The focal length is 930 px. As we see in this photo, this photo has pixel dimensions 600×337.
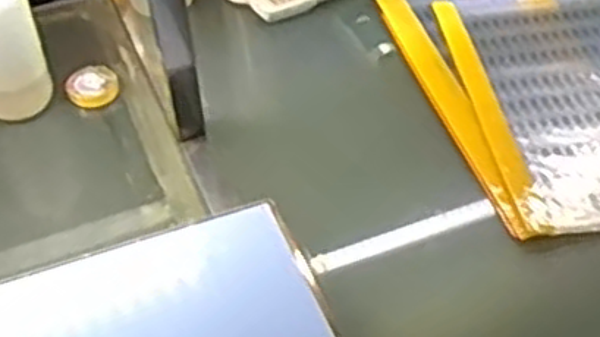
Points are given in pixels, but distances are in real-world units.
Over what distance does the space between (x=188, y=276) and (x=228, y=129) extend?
0.33 meters

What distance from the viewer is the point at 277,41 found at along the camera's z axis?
1.16 m

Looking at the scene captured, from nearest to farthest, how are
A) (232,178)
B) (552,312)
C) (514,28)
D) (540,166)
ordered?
(552,312), (540,166), (514,28), (232,178)

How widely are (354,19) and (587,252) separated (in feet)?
1.50

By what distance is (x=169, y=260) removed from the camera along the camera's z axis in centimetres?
91.0

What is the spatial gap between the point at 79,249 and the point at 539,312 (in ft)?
1.42

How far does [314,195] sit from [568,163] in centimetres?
42.3

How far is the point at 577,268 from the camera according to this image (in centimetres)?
85.1

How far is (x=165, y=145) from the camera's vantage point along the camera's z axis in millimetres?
981

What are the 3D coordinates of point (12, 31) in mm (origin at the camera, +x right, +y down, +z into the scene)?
(-281, -134, 937)

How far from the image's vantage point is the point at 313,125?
1.23 meters

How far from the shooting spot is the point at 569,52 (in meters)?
1.07

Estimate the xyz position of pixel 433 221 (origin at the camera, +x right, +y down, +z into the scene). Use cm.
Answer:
(18.4, 7.4, 127.8)

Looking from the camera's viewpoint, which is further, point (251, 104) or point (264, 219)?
point (251, 104)

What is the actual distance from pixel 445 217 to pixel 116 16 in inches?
19.97

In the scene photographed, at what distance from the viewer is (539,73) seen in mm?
1038

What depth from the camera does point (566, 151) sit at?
950 mm

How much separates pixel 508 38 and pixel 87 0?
522 mm

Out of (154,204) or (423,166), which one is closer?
(154,204)

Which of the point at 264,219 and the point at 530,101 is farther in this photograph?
the point at 530,101

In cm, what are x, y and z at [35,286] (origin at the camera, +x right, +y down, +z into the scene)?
(-24.4, 11.0, 87.9)

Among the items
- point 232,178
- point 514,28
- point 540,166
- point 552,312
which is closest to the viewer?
point 552,312

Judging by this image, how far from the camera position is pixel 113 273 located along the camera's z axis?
2.960 feet
